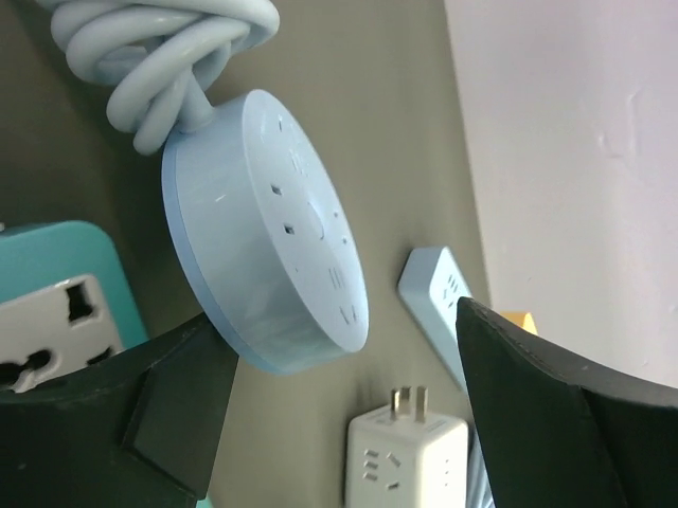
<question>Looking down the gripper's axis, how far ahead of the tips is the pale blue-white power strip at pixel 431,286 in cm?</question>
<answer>8.5 centimeters</answer>
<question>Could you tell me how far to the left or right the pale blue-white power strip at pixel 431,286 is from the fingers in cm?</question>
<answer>Right: 5.8 centimeters</answer>
